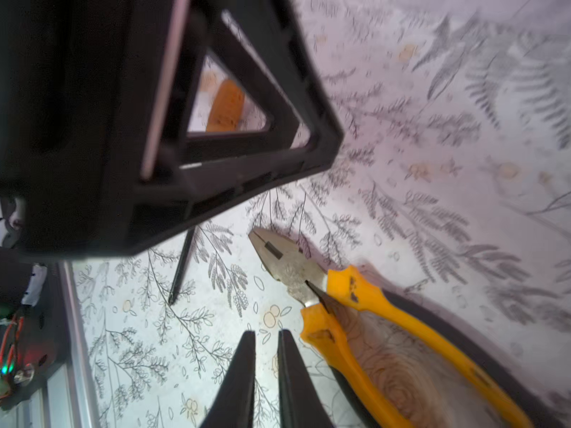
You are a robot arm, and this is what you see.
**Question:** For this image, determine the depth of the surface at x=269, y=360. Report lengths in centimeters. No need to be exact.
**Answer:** 15 cm or so.

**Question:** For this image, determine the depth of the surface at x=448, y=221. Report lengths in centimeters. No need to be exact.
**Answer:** 14 cm or so.

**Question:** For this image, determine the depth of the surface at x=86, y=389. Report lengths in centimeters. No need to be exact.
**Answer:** 18 cm or so.

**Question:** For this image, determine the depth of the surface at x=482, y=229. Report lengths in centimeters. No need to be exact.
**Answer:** 14 cm or so.

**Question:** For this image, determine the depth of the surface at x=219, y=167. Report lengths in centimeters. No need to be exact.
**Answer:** 6 cm or so.

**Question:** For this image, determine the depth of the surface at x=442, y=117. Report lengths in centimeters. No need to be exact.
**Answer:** 16 cm or so.

